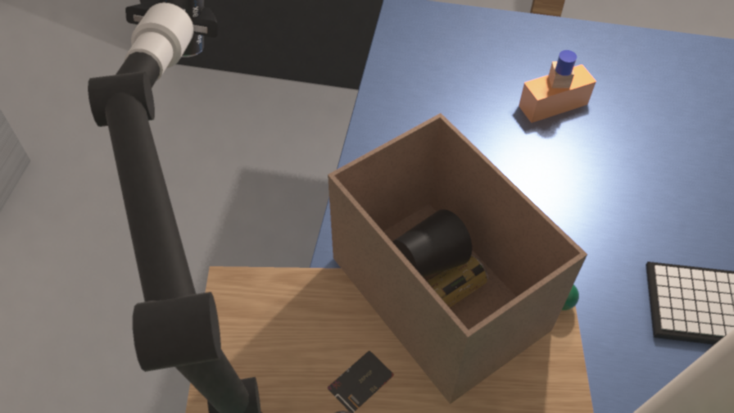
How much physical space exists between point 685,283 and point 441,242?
16.04 inches

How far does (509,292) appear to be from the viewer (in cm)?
114.6

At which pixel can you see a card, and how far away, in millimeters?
(360, 381), 1062 millimeters

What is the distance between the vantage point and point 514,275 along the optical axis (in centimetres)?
111.4

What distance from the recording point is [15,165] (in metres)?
2.097

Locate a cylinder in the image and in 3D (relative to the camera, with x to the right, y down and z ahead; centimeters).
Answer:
(565,62), at (34.7, -25.1, 127.4)

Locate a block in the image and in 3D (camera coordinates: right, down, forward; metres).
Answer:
[555,99], at (0.345, -0.195, 1.332)

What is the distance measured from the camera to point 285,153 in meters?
2.197

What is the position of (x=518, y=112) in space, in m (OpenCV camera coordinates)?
(0.285, -0.177, 1.375)

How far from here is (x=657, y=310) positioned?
1117mm

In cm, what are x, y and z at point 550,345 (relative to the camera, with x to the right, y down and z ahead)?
(27.6, 20.9, 109.7)

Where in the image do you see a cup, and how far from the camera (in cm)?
(436, 243), 104.6 cm

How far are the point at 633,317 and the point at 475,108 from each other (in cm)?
48.5

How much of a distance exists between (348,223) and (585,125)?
1.862 ft

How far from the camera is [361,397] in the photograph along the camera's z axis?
1.048m

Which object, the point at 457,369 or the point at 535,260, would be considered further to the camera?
the point at 535,260

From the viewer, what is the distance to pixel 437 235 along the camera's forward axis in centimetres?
105.2

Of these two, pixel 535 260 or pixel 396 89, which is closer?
pixel 535 260

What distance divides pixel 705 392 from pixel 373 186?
57.8 centimetres

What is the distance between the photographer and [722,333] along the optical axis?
109.2 cm

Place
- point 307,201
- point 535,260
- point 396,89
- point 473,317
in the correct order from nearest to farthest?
point 535,260 → point 473,317 → point 396,89 → point 307,201
